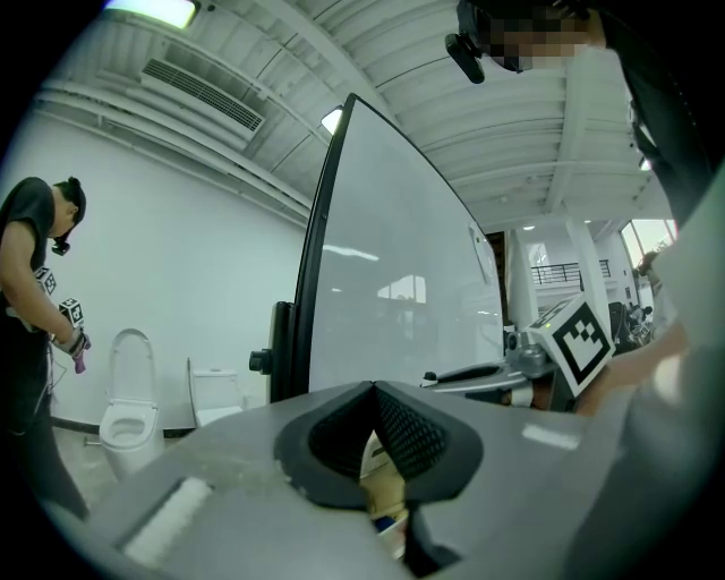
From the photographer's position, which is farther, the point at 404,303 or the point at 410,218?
the point at 410,218

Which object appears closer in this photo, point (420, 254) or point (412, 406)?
point (412, 406)

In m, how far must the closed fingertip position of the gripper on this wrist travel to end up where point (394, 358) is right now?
0.152

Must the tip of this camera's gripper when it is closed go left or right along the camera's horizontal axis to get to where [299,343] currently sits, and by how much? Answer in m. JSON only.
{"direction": "left", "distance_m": 0.074}

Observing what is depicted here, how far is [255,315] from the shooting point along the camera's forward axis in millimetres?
1687

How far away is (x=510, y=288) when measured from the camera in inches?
93.02

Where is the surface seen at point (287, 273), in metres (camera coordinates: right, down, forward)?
(-0.990, -0.234, 2.013)

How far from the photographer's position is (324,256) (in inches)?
7.58

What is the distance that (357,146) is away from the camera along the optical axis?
262 millimetres

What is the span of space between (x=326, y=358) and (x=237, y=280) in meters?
1.969

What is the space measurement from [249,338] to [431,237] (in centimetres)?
197.1

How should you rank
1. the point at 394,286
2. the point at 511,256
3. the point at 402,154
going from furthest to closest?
1. the point at 511,256
2. the point at 402,154
3. the point at 394,286

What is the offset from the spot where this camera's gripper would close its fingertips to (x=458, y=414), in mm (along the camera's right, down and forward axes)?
(31, -2, -52)

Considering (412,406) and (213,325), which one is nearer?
(412,406)

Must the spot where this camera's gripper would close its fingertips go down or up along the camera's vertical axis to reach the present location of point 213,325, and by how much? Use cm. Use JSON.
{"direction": "down", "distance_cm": 28.5}

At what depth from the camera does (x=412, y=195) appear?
364mm

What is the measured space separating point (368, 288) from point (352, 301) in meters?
0.034

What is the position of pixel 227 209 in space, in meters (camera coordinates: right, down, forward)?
(-1.621, -0.971, 1.545)

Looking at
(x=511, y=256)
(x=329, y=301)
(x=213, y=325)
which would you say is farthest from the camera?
(x=511, y=256)

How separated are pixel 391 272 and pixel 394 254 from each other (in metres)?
0.036

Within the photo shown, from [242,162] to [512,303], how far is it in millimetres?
4062

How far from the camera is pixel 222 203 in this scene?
150.6cm

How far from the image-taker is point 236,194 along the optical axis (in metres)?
1.588

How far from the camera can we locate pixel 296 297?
16.7 cm

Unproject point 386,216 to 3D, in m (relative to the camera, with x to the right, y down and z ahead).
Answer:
(0.036, -0.132, 0.283)

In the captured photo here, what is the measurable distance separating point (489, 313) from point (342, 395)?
85.7cm

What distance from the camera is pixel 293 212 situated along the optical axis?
2.048 m
